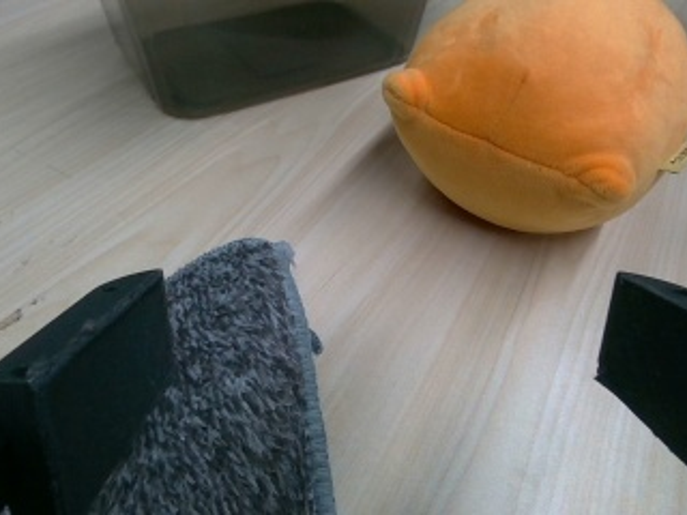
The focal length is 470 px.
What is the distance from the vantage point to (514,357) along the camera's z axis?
0.194 meters

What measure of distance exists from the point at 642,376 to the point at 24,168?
295 millimetres

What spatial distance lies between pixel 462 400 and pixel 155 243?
0.156 m

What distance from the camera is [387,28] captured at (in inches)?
12.49

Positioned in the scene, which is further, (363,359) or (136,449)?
(363,359)

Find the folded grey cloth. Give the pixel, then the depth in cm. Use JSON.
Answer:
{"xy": [232, 395], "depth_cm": 12.0}

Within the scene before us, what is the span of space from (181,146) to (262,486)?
0.700 ft

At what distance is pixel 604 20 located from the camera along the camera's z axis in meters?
0.181

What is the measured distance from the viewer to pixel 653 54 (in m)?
0.186

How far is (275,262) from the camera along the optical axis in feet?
0.478

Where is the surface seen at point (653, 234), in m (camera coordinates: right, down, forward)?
(0.165, -0.012, 0.246)

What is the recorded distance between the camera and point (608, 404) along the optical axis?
0.183 m

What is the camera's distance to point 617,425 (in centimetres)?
17.8

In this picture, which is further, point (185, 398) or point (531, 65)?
point (531, 65)

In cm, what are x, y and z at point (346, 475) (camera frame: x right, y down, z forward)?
(0.1, 7.6, 16.1)

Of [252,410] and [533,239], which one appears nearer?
[252,410]

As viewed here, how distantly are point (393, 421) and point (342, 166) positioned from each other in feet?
0.491

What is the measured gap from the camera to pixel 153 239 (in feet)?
0.741
